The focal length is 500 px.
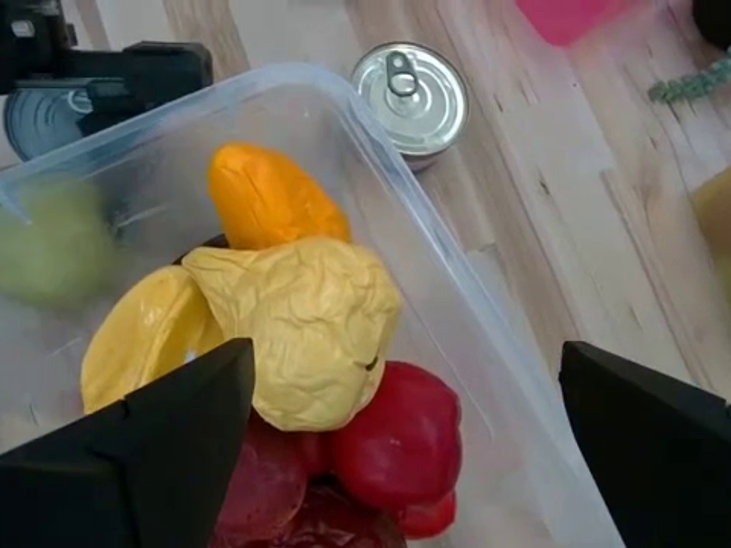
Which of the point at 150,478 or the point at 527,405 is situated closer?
the point at 150,478

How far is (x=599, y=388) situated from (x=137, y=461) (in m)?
0.077

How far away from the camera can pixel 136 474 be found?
6.1cm

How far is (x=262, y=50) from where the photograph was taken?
36.5 cm

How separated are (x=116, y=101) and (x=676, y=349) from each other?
0.406 meters

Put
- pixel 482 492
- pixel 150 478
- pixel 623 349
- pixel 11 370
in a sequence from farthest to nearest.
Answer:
1. pixel 623 349
2. pixel 482 492
3. pixel 11 370
4. pixel 150 478

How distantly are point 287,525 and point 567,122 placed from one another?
36.6cm

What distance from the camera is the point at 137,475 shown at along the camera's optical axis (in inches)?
2.42

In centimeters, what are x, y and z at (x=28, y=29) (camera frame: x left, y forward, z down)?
(13.8, 20.1, -10.0)

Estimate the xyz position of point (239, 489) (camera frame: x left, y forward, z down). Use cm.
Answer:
(4.5, 17.7, 7.7)

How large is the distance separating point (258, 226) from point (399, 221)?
0.174 meters

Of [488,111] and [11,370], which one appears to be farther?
[488,111]

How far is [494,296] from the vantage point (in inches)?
14.09

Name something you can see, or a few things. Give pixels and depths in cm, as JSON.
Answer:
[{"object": "yellow pepper", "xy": [308, 335], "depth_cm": 16.8}, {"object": "orange pepper", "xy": [273, 195], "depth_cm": 19.6}, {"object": "red pepper", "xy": [399, 434], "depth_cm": 19.9}]

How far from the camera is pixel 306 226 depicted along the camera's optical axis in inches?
8.01

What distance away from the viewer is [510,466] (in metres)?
0.330

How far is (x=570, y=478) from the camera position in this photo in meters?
0.336

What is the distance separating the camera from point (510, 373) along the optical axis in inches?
13.60
